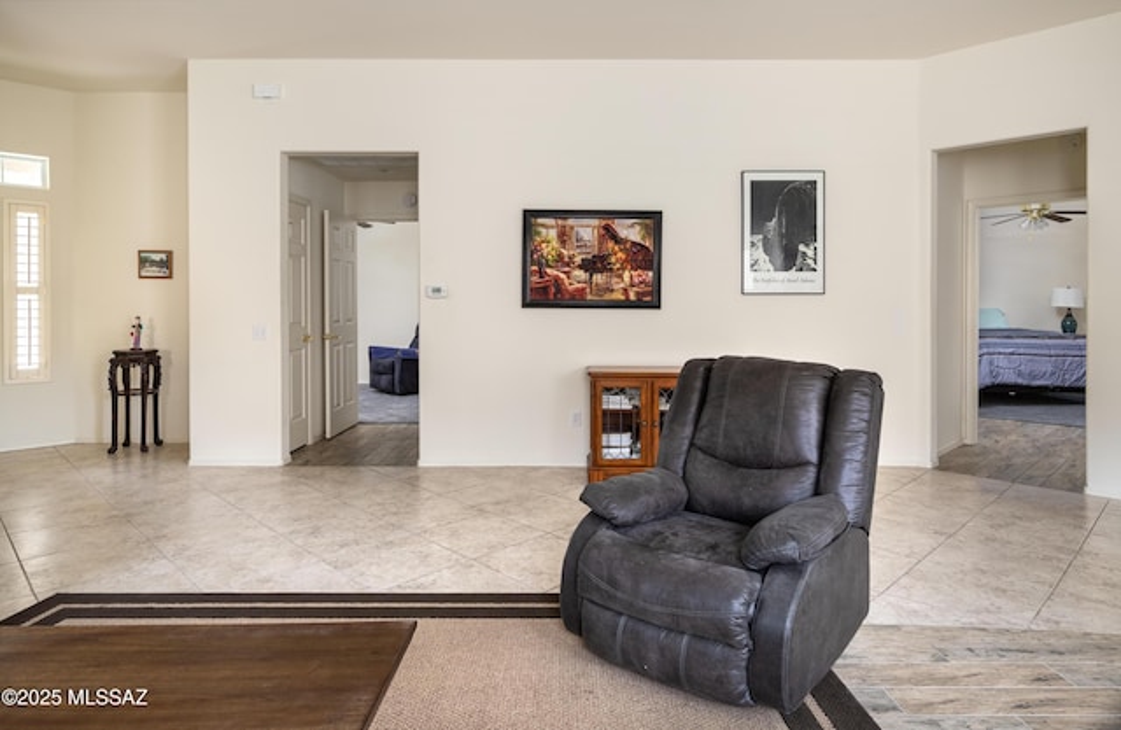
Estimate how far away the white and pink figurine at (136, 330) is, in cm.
615.6
